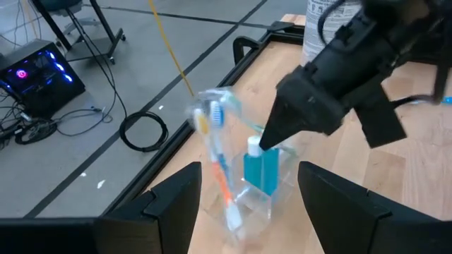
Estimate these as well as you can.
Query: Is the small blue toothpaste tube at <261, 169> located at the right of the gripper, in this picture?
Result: Yep
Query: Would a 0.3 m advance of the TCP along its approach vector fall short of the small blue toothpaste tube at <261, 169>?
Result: Nope
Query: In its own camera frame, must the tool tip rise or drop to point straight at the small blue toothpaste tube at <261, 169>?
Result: down
